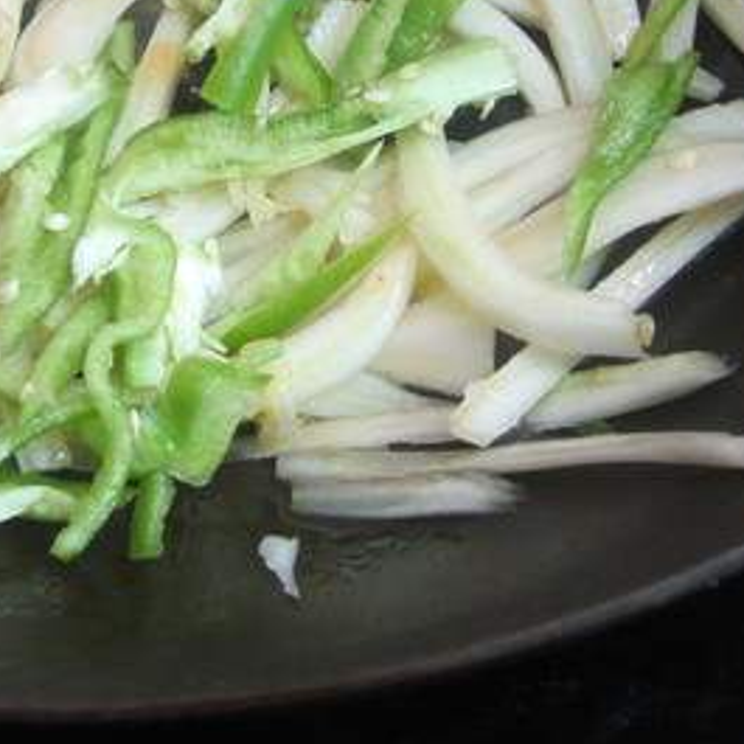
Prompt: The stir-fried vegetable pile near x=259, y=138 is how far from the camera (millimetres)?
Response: The depth is 471 mm.

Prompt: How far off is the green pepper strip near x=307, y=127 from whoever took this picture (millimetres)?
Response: 472 mm or so.

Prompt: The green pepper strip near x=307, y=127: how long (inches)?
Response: 3.1 in, roughly.

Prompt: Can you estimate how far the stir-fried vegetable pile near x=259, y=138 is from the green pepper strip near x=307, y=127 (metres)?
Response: ~0.009 m

